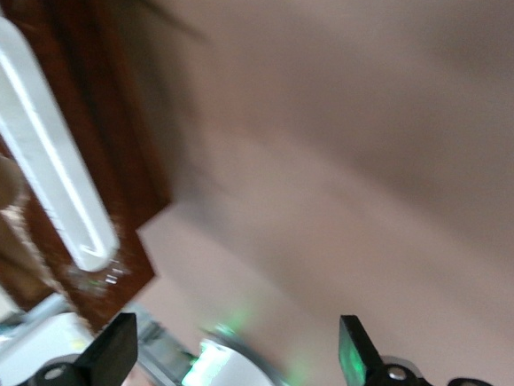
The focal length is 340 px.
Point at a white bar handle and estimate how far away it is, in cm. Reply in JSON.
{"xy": [41, 143], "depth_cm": 24.6}
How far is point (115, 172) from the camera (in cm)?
42.0
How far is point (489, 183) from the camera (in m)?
0.239
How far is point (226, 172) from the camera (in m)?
0.395
